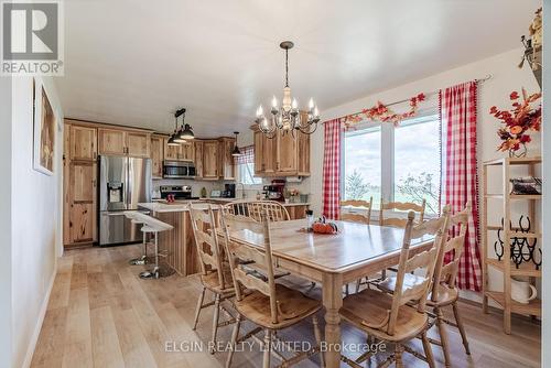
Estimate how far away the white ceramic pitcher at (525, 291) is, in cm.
214.1
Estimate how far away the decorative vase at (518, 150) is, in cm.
231.4
